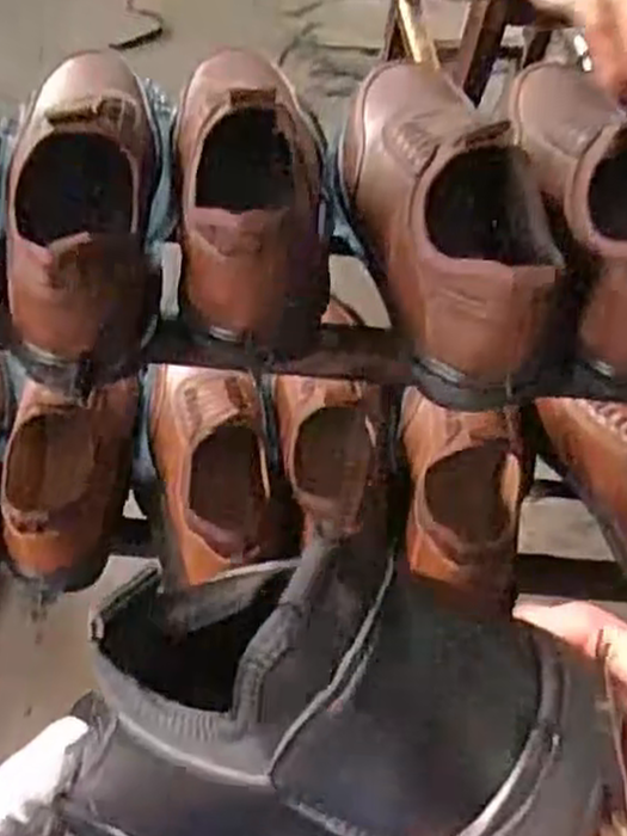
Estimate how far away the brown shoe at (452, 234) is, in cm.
56.1
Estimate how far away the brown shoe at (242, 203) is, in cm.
57.2
